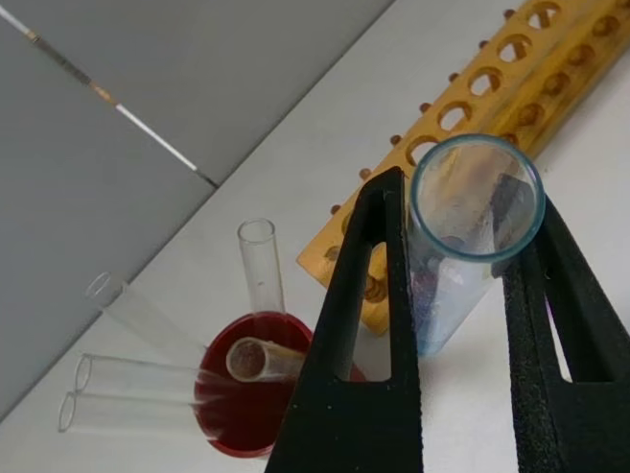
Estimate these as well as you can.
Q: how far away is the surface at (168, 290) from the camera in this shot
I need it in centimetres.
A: 53.8 centimetres, roughly.
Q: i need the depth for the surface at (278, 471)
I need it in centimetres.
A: That's 7.3 centimetres.
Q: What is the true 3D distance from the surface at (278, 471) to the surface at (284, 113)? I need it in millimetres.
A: Best guess: 503 millimetres.
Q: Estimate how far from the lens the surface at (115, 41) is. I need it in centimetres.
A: That's 43.7 centimetres.
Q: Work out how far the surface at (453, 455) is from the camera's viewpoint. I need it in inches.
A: The camera is 14.7 inches from the surface at (453, 455).
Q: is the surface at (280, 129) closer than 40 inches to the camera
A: Yes
